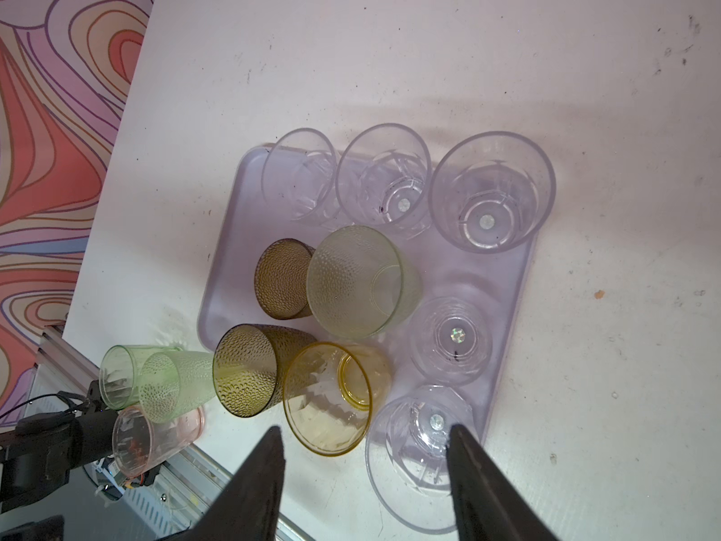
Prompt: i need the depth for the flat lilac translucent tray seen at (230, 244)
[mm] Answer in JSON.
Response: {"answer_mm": 427}

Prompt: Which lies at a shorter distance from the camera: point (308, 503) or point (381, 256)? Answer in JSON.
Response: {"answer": "point (381, 256)"}

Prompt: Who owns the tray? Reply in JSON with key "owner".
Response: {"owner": "can't tell from the photo"}

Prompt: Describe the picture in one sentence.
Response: Looking down from above, clear, amber and green drinking glasses stand on and around a pale purple tray on a white surface, with gripper fingers at the bottom edge and a colorful swirly pattern at the upper left.

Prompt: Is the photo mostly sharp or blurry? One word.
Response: Sharp

